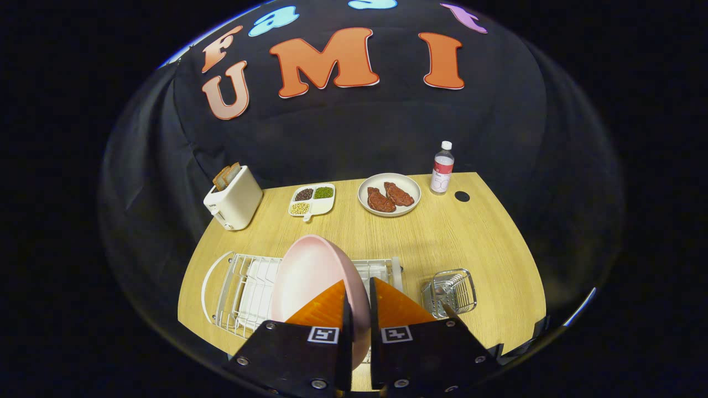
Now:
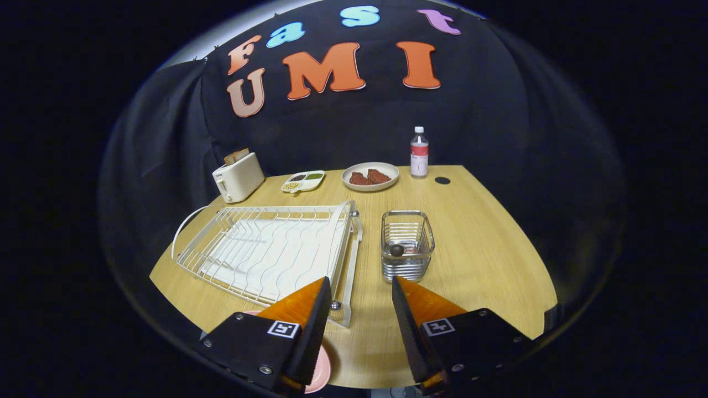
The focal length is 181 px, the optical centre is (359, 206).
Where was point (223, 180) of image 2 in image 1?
[219, 210]
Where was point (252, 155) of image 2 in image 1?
[244, 169]
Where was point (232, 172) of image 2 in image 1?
[227, 199]
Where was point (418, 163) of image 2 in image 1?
[442, 181]
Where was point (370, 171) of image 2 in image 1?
[388, 186]
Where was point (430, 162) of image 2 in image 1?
hidden
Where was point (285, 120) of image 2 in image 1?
[277, 121]
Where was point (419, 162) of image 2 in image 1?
[443, 180]
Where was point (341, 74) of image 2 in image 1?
[348, 67]
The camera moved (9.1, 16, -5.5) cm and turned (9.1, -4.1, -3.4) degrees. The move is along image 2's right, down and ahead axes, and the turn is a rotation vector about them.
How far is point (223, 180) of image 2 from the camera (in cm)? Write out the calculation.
Match in image 1: (219, 210)
Lens distortion: too large to triangulate
Depth by eye ≈ 48.9 cm
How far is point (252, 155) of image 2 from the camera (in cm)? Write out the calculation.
Match in image 1: (244, 169)
Lens distortion: too large to triangulate
Depth by eye ≈ 61.6 cm
